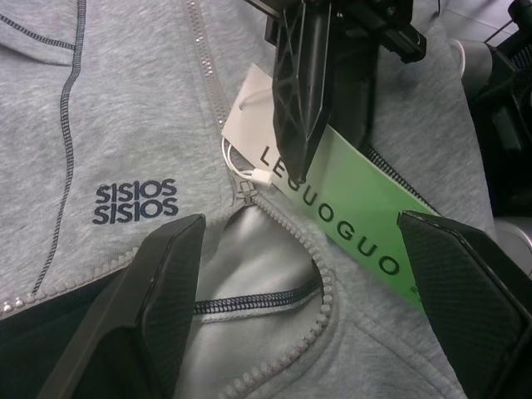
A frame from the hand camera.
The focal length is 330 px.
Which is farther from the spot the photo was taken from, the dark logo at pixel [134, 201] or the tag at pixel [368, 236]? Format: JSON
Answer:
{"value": "dark logo"}
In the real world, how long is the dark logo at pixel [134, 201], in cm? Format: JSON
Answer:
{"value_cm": 4.1}
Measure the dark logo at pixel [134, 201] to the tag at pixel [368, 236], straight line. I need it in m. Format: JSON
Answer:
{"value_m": 0.121}
